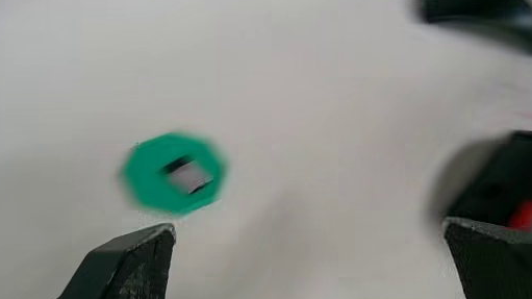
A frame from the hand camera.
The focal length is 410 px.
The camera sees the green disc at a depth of 192 mm.
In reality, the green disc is 46 mm wide.
